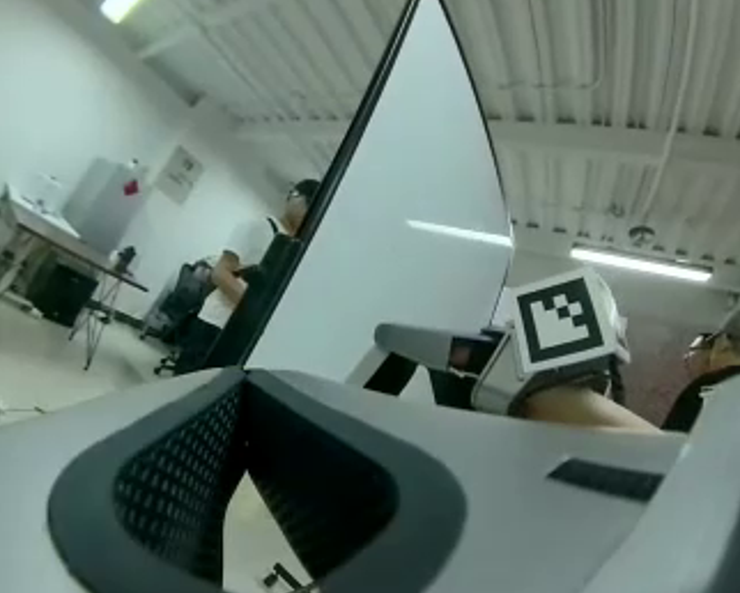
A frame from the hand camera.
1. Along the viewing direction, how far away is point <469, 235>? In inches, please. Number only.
36.5
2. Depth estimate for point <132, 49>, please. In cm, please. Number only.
238.6
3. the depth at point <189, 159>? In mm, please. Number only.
3376
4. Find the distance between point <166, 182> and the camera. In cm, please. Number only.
323.6
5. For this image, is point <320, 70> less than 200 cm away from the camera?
no
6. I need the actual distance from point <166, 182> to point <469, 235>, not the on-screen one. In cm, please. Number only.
355.1
